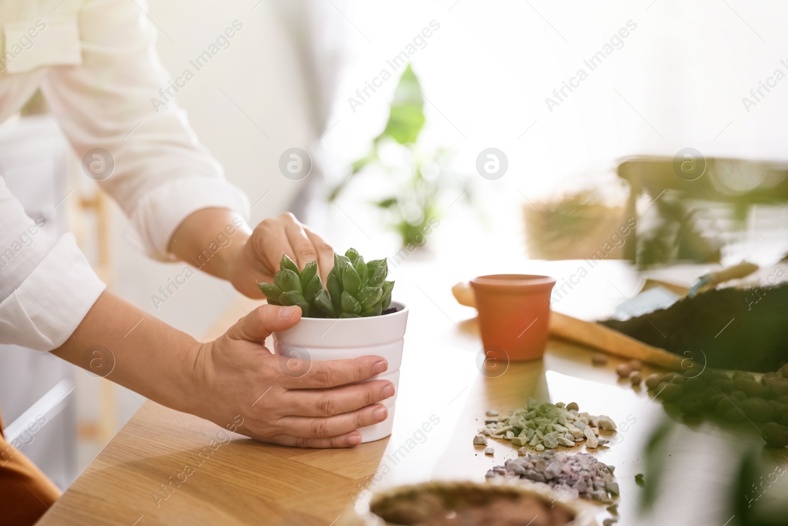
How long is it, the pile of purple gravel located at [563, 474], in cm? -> 8.6cm.
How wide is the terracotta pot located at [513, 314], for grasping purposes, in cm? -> 8.5cm.
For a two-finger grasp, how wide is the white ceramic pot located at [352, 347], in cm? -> 11.1cm.
